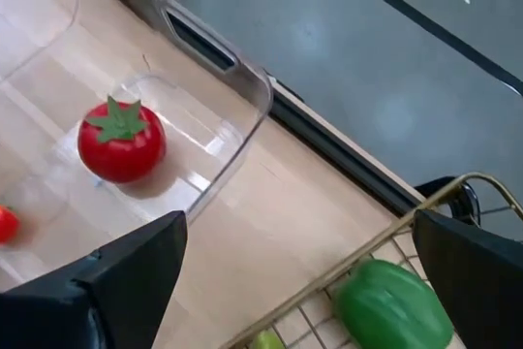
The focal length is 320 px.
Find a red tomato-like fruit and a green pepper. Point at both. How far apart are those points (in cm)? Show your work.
Red tomato-like fruit: at (121, 139), depth ≈ 24.4 cm
Green pepper: at (389, 311), depth ≈ 23.0 cm
Gap across the image ≈ 24.0 cm
Depth gap = 24.4 - 23.0 = 1.4 cm
Total distance = √(gap across the image² + depth gap²) = √(24.0² + 1.4²) = 24.0 cm
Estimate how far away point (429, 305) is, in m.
0.231
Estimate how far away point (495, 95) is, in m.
1.444
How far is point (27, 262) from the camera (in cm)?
27.2
